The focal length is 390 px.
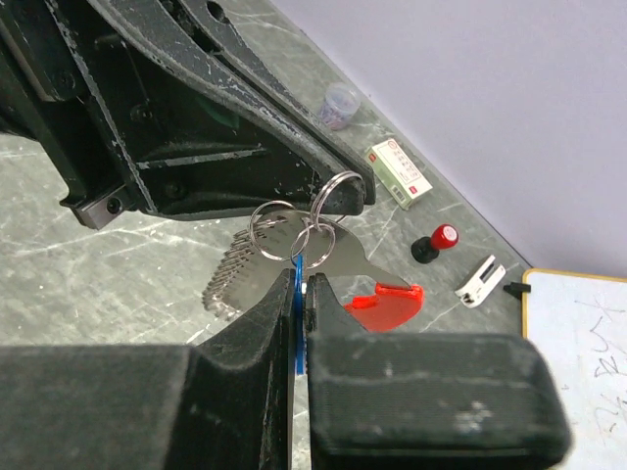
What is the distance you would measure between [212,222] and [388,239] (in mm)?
270

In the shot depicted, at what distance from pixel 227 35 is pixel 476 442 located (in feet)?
0.447

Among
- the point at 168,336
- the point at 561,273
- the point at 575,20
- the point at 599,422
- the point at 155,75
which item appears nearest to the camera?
the point at 155,75

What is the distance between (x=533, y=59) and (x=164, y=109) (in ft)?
1.859

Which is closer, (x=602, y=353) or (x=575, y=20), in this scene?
(x=575, y=20)

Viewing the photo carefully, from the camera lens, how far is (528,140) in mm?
601

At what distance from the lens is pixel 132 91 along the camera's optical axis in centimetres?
13.0

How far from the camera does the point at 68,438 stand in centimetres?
3.1

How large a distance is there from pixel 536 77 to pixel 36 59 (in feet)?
1.992

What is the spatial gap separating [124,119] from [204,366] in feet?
0.393

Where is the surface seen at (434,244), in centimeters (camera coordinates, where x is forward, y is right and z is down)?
(57.5, 17.0, 1.8)

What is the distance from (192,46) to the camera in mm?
117

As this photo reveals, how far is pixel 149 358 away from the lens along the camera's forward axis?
0.034 meters

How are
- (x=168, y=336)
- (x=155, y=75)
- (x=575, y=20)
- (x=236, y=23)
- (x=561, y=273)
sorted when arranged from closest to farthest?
(x=155, y=75) → (x=168, y=336) → (x=575, y=20) → (x=561, y=273) → (x=236, y=23)

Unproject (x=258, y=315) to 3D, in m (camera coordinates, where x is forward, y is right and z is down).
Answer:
(0.099, -0.016, 0.022)

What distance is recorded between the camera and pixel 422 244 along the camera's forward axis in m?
0.601

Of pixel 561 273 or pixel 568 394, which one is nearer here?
pixel 568 394

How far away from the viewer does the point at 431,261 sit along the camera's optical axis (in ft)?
2.037

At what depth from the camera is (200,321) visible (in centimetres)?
45.9

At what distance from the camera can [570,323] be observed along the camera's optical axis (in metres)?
0.588

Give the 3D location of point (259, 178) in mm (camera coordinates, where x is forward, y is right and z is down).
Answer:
(140, -22, -19)

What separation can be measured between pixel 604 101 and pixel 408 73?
0.296 meters

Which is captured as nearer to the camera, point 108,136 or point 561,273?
point 108,136
